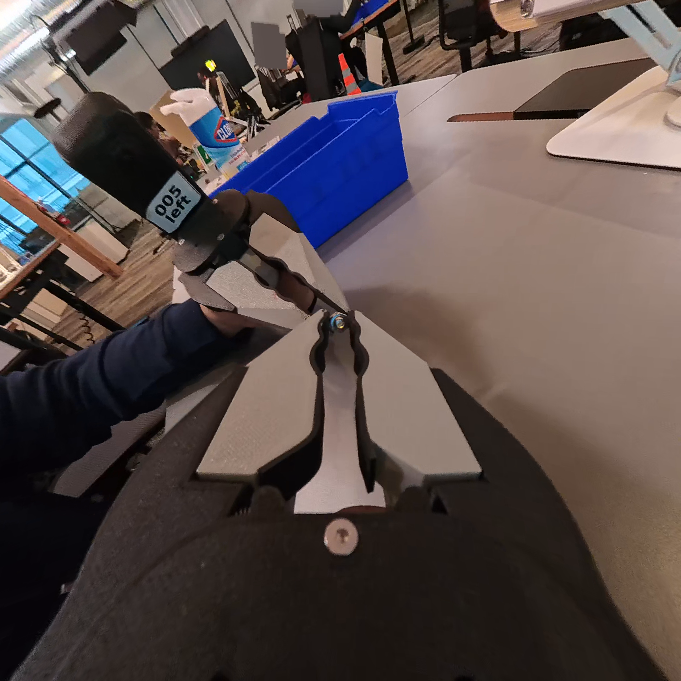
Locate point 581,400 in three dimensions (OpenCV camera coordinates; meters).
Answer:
(0.136, 0.034, 0.161)

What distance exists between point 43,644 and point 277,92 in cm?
623.9

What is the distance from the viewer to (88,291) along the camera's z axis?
4.76 metres

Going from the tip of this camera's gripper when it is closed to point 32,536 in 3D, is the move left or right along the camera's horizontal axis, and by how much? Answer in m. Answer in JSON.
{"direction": "left", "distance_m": 0.286}

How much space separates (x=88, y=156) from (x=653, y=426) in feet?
1.06

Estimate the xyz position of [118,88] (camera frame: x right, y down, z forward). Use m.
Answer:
(-3.546, -4.022, 4.566)

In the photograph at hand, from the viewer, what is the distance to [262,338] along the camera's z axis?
13.55 inches

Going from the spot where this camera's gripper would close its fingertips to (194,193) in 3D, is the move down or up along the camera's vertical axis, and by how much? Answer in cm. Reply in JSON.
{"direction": "up", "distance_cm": 9.7}

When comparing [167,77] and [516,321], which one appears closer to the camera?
[516,321]

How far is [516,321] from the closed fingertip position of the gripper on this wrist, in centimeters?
13.9

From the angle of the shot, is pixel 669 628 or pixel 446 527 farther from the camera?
pixel 669 628

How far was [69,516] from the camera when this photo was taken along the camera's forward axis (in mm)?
302

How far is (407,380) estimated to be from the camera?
9.0cm

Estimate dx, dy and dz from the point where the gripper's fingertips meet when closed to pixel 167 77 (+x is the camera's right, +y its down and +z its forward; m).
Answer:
(-2.838, -4.309, 4.538)

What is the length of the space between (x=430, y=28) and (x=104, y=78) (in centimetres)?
542.9

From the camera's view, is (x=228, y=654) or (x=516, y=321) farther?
(x=516, y=321)

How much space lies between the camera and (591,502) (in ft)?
0.44

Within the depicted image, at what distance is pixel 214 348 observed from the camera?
1.095 feet

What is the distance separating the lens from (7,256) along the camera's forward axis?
1790mm

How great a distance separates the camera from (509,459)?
6.7cm

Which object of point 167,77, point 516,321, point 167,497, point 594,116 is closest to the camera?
point 167,497

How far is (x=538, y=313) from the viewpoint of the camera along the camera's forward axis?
204mm

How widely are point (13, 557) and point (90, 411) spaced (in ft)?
0.44

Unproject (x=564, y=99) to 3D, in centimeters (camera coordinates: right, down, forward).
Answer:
(28.0, -30.2, 35.8)

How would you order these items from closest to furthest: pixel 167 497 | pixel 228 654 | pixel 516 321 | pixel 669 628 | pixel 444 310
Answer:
pixel 228 654 → pixel 167 497 → pixel 669 628 → pixel 516 321 → pixel 444 310

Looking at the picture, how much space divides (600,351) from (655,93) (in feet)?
1.02

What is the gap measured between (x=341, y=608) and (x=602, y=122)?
1.472ft
